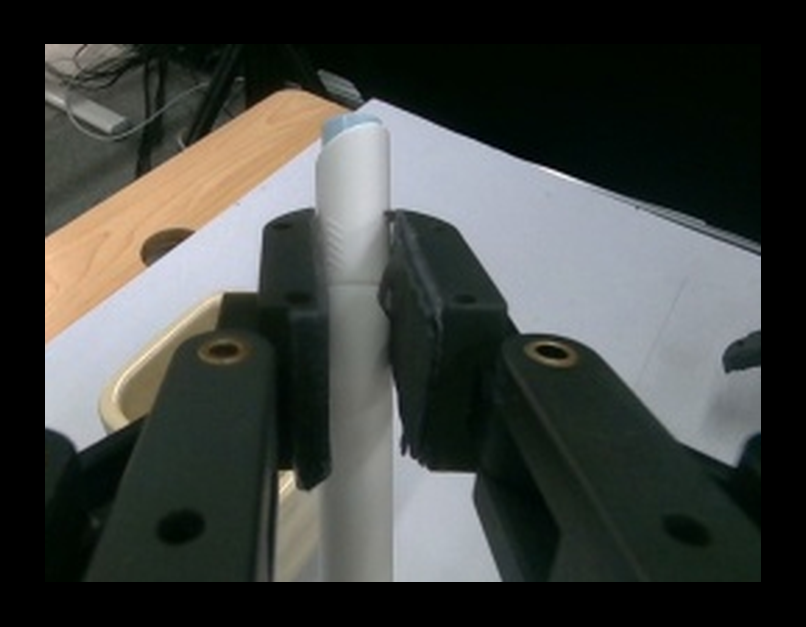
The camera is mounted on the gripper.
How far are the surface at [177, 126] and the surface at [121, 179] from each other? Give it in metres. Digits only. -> 0.26
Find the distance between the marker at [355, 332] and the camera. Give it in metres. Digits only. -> 0.10
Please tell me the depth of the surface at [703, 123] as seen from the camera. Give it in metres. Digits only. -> 1.24
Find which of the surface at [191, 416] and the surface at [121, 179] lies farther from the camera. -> surface at [121, 179]
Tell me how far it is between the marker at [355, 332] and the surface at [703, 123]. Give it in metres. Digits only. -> 1.32
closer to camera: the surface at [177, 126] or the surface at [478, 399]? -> surface at [478, 399]
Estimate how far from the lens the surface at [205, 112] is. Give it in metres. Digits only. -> 1.40
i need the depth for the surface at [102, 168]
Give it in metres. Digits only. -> 1.44
